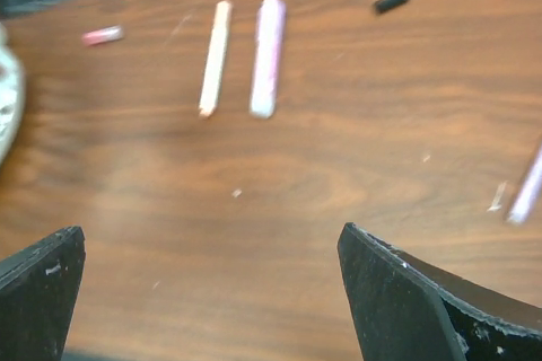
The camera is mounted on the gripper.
Question: Robot gripper question: is the white pen at [220, 27] within 15cm of the fingertips in a straight line?
Answer: no

Question: Is the lilac pen at [270, 18] inside the sphere of radius 70cm centered on the gripper fingertips?
Answer: yes

